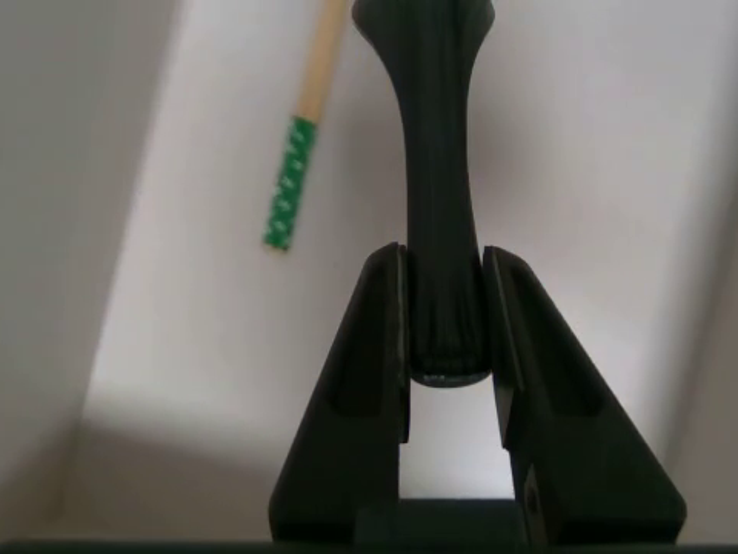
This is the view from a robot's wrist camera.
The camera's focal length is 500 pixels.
Question: how far apart the surface at 664,54 and the surface at 704,99
In inches, please. Return JSON.
Answer: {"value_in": 1.4}

Question: Estimate the distance from the camera to the surface at 731,71. In inches, please. Return JSON.
Answer: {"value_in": 10.0}

Question: How distant is the surface at 731,71 from the surface at 563,271? In inches, please. Return JSON.
Answer: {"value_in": 5.5}

